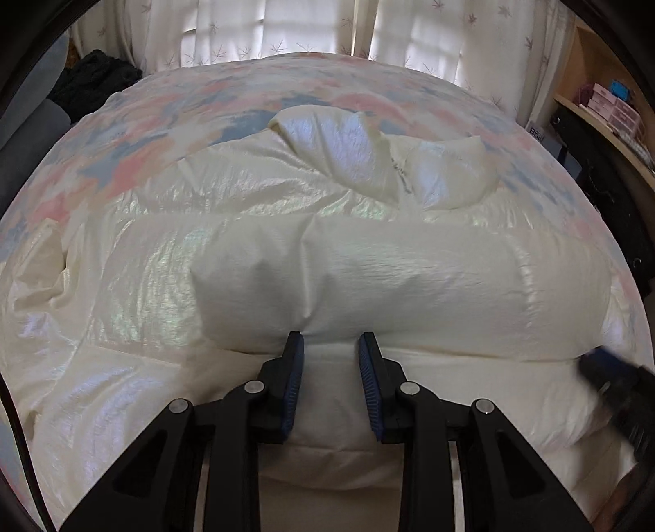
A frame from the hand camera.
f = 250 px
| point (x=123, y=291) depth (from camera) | 114 millimeters |
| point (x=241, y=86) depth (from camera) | 388 millimeters |
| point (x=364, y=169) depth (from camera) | 174 millimeters |
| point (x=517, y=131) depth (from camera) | 484 millimeters |
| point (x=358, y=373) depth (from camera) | 113 millimeters |
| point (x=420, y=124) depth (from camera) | 349 millimeters |
